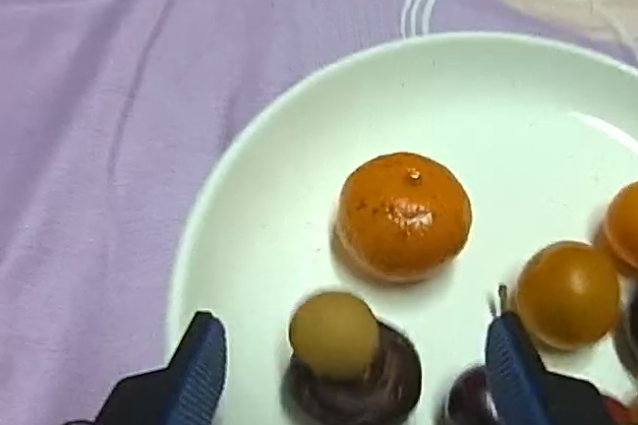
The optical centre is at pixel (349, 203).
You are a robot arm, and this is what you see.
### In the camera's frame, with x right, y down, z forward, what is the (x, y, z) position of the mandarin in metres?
(0.016, 0.015, 0.189)

